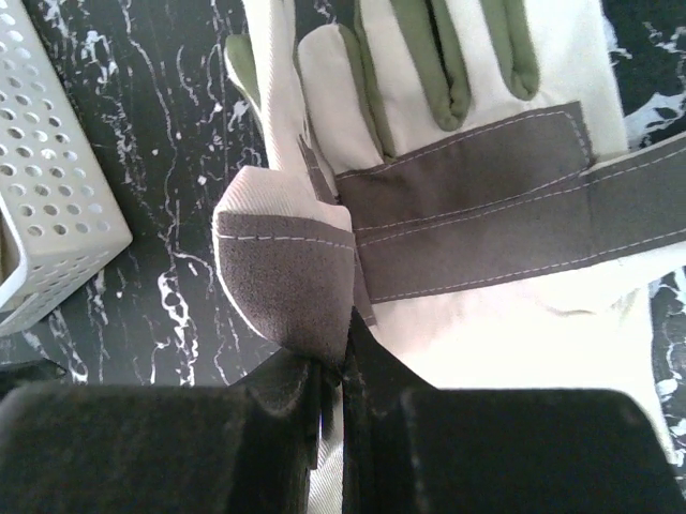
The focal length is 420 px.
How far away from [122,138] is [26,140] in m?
0.06

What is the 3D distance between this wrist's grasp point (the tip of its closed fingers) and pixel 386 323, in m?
0.10

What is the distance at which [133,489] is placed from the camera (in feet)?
0.09

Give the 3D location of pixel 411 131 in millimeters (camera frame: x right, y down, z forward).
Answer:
(33, -65, 208)

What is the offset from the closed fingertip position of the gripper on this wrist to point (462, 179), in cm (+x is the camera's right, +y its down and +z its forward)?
(6.0, -5.9, 5.4)

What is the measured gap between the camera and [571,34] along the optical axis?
17.3 centimetres

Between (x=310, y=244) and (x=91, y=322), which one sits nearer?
(x=310, y=244)

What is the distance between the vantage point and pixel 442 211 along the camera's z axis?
212 millimetres

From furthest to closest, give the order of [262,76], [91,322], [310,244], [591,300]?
[91,322] → [591,300] → [262,76] → [310,244]

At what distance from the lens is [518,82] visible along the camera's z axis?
184mm

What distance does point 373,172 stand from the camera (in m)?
0.22

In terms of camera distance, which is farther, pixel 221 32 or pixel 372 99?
pixel 221 32

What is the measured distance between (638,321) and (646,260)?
1.11 inches

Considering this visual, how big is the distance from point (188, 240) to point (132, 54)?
0.458ft

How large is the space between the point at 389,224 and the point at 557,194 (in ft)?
0.27

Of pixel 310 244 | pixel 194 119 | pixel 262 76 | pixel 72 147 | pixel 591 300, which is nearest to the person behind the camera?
pixel 310 244

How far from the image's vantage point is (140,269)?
33.1 cm

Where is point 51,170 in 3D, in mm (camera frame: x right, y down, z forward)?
(-207, -65, 295)

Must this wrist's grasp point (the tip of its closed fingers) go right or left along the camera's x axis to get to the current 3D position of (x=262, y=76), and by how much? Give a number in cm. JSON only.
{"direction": "left", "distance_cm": 2.3}

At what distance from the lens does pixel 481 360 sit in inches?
8.71

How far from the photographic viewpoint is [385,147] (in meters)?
0.21

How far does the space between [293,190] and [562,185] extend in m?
0.14

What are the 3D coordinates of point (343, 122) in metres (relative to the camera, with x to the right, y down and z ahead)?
(0.000, -0.072, 0.217)

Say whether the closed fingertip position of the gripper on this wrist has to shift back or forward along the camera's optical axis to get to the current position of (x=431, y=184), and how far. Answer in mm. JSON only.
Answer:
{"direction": "forward", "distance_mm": 61}

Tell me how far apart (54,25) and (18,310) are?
22.5 cm

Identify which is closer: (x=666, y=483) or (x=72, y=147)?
(x=666, y=483)

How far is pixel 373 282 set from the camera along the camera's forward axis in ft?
0.78
